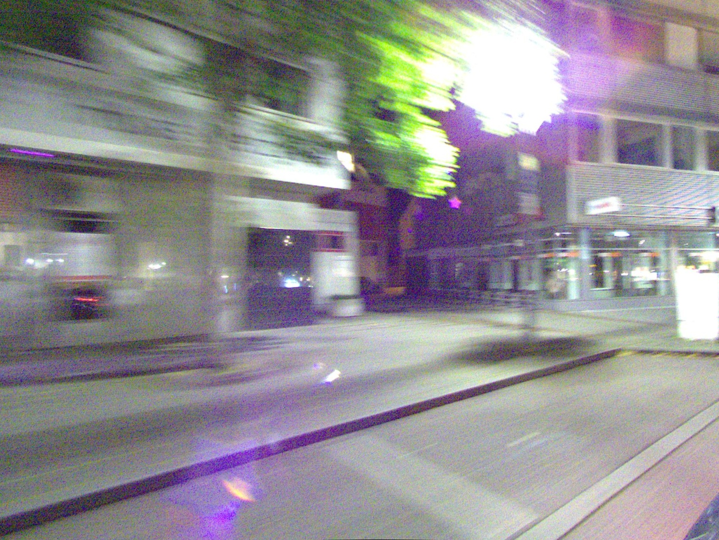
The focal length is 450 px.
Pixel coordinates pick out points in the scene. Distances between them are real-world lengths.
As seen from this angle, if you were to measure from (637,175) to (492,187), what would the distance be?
5347mm

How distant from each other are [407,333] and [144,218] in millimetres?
5762

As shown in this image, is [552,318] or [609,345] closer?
[609,345]

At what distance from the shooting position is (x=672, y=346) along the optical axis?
24.5ft

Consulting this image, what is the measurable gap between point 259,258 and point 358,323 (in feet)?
9.76

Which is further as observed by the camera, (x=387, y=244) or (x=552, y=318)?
(x=387, y=244)

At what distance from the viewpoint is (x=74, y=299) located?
8296 millimetres

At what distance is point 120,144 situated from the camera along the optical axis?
7.96 m

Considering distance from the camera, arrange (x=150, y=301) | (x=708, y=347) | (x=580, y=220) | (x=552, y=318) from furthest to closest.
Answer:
(x=580, y=220) > (x=552, y=318) > (x=150, y=301) > (x=708, y=347)

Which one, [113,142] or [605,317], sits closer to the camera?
[113,142]

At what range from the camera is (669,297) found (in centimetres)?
1690

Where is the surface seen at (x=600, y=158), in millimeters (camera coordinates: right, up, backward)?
(8311, 3700, -14941)

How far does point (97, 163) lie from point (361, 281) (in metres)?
25.0

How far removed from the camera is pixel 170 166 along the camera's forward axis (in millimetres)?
8551

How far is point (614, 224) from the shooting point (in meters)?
16.0

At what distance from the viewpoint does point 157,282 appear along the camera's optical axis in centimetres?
924

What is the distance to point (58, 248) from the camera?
26.9 ft

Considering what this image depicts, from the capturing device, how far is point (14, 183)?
26.0 feet

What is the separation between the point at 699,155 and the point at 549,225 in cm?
657

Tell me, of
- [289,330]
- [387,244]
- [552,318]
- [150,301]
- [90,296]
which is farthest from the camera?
[387,244]

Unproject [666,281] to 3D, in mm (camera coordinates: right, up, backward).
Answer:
(12396, -433, -17422)

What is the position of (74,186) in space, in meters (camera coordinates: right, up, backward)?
(-4.92, 1.38, -7.97)

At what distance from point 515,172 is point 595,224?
380 centimetres
